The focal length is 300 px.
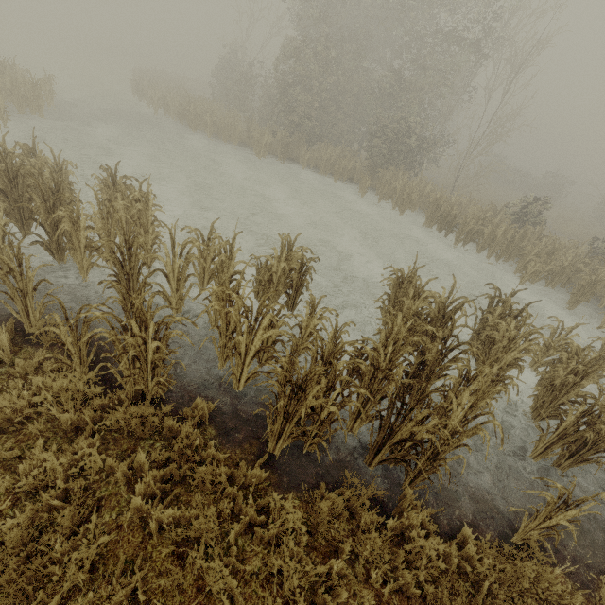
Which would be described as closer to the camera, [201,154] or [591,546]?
[591,546]

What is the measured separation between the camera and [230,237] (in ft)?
32.3

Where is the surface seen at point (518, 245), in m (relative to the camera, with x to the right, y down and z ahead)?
(9.80, -2.59, 13.72)

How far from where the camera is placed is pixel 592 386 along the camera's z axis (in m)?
7.89

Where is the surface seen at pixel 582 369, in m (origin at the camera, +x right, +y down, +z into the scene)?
(4.89, 1.16, 5.28)

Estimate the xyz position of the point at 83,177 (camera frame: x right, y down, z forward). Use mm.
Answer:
(-7896, -4519, 10914)

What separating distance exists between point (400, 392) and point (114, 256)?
5687mm

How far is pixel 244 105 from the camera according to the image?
86.7 feet

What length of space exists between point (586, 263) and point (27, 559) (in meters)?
17.1

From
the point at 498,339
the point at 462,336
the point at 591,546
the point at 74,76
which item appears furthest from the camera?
the point at 74,76

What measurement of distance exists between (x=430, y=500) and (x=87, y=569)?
4.19 m

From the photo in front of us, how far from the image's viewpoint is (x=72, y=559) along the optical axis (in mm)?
2545

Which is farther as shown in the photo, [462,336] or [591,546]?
[462,336]

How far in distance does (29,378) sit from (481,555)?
640 cm

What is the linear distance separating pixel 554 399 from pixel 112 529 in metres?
7.47

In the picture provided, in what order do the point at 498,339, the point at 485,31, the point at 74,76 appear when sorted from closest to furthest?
the point at 498,339 → the point at 485,31 → the point at 74,76

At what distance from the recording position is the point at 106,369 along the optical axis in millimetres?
4805

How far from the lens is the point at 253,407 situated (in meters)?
4.91

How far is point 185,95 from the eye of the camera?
24.7 metres

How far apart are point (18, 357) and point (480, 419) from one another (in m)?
8.09

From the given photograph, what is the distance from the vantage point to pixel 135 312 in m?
3.68

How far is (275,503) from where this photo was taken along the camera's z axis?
384 cm

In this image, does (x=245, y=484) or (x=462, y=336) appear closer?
(x=245, y=484)
